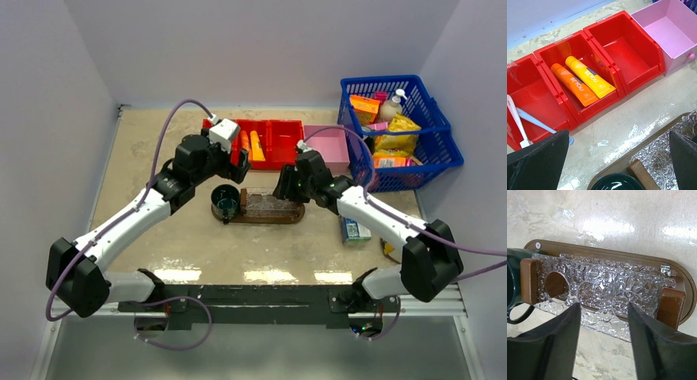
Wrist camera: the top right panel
Q1. What's the camera depth reading for the bin @ [616, 26]? Roughly is fine. Say it as you would aloud.
A1. seventeen inches

Q2. For alignment with the bin @ [616, 26], would you move the gripper left or right?
A2. left

